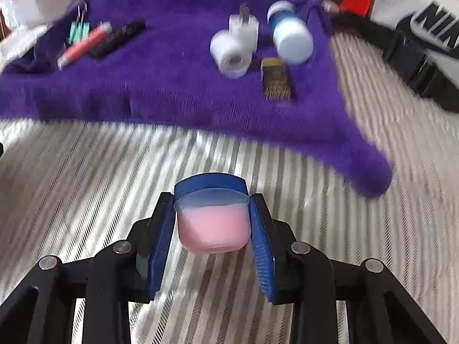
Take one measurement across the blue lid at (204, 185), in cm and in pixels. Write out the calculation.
Real size ≈ 3.4 cm
Endpoints: (174, 187), (245, 183)
Size in the image = √((245 − 174)² + (187 − 183)²) = 71 px
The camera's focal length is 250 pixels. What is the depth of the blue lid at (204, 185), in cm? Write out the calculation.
Distance = focal length × real size / size in the image = 250 × 3.4 / 71 = 12.0 cm
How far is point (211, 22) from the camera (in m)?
0.283
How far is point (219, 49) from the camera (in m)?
0.205
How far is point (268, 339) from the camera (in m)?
0.096
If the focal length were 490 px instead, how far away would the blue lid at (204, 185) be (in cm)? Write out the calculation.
Distance = focal length × real size / size in the image = 490 × 3.4 / 71 = 23.5 cm
